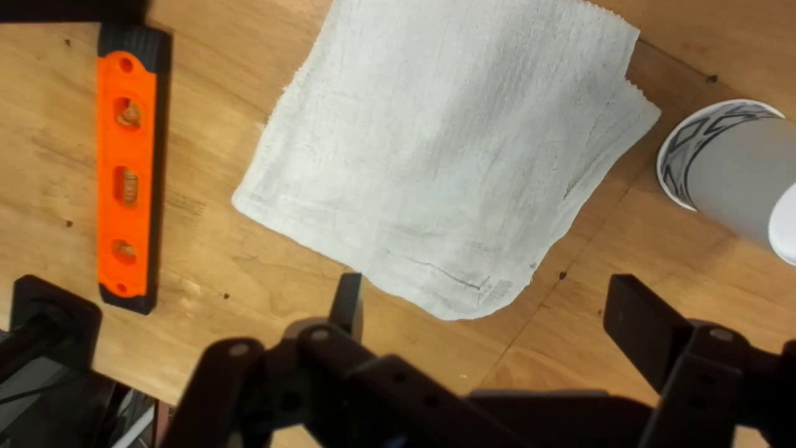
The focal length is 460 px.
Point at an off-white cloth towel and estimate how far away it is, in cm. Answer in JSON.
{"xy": [460, 116], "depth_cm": 30.0}
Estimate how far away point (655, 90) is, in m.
0.28
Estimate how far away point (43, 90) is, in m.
0.33
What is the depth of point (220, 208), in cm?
35.1
